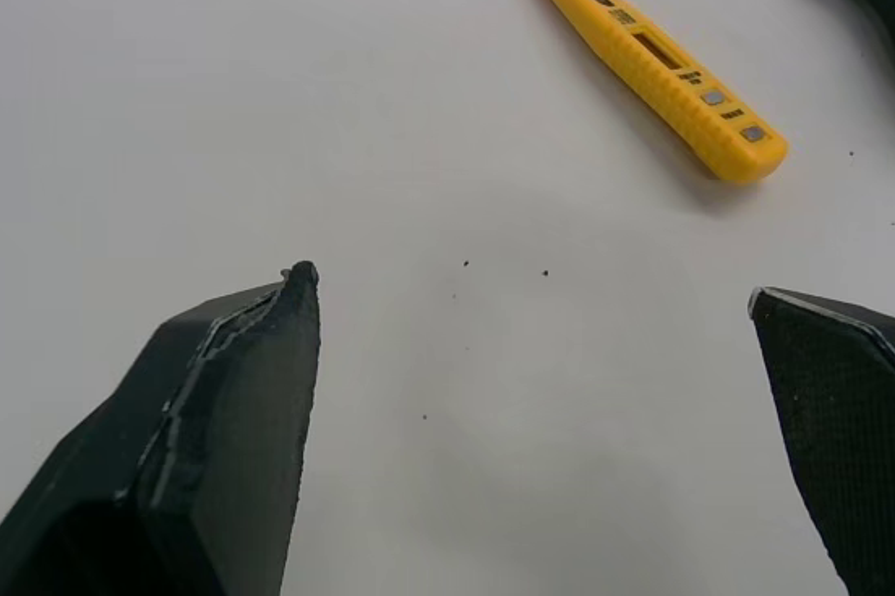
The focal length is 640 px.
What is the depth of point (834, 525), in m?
0.078
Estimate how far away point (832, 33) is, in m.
0.197
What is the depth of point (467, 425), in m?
0.138
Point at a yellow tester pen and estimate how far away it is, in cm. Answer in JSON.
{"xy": [715, 123], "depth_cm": 16.6}
